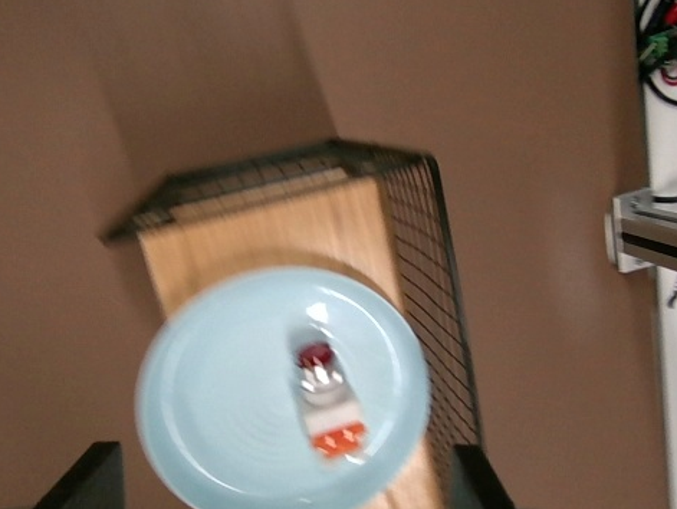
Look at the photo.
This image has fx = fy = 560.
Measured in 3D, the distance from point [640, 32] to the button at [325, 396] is 45 cm.
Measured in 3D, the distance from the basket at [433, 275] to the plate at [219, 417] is 17 cm.
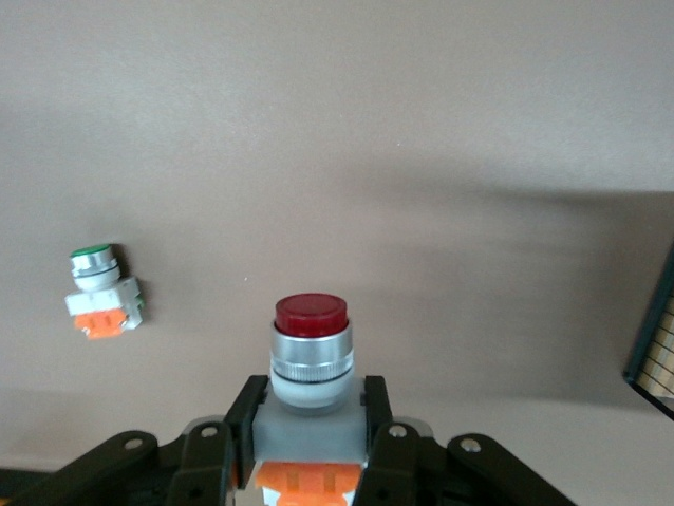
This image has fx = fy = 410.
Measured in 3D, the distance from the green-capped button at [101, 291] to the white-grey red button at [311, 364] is 22 cm.
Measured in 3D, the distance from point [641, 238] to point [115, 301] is 38 cm.
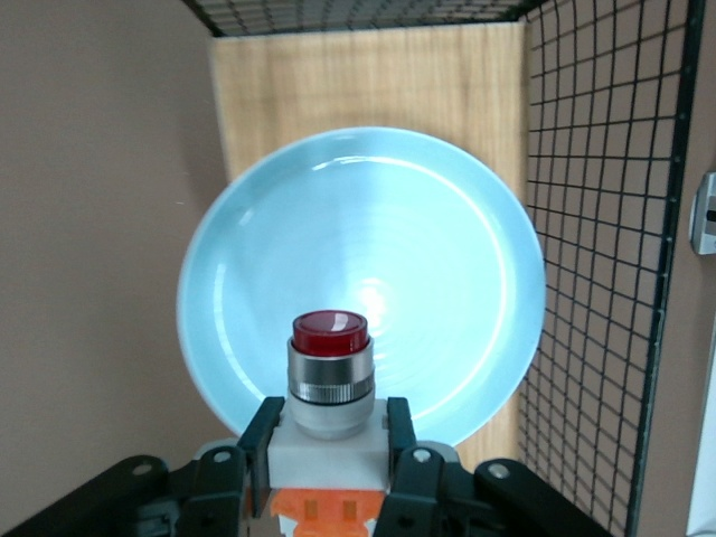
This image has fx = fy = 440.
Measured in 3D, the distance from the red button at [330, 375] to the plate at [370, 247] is 11 cm.
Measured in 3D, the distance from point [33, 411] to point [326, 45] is 41 cm.
